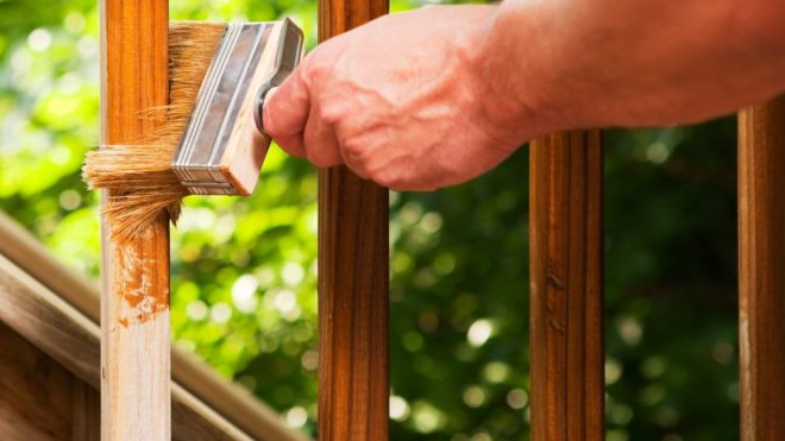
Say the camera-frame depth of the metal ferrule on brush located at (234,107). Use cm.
98.2
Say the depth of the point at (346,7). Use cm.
100.4
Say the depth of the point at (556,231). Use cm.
101.9
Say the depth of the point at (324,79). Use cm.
95.0
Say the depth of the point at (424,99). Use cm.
92.8
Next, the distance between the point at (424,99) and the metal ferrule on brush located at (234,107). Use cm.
10.8
